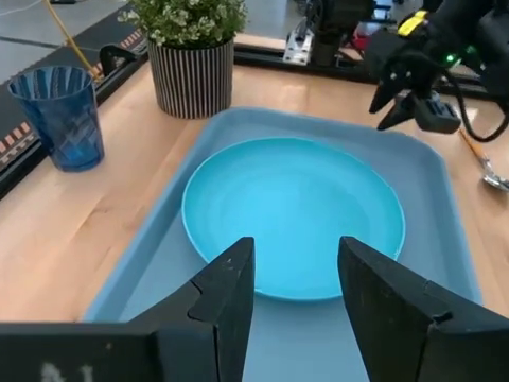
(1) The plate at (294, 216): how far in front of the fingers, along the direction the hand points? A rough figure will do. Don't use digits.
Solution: eleven inches
